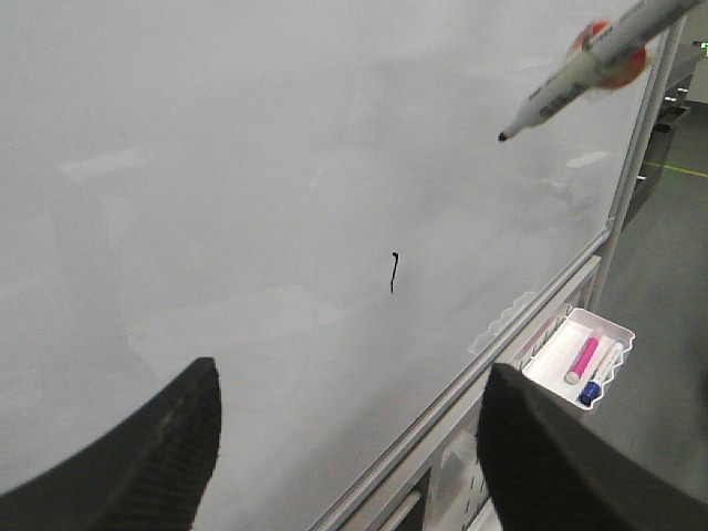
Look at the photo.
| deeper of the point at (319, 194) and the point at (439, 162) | point at (439, 162) |
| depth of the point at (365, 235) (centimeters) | 30.0 |
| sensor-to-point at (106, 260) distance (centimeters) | 18.1 |
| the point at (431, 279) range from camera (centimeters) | 38.9 |
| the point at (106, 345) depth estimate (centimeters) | 19.1 |
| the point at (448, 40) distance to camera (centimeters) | 30.9 |
